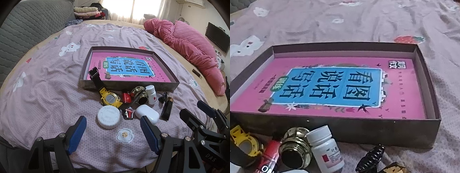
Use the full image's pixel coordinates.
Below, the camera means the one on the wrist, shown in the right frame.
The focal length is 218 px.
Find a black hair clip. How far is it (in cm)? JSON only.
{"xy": [370, 158], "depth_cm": 21.4}
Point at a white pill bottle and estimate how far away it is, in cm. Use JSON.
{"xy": [326, 153], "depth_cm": 21.3}
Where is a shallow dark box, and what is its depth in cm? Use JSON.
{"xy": [352, 129], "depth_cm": 23.3}
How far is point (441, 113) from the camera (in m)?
0.267
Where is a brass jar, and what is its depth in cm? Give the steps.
Position in the image: (295, 147)
Opposite edges: (295, 127), (295, 169)
Span in pixels = 169 − 127 = 42 px
Actual span ≈ 4.5 cm
Distance from the camera = focal length × actual span / span in pixels = 218 × 4.5 / 42 = 23.4 cm
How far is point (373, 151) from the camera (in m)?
0.219
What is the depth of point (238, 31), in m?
0.588
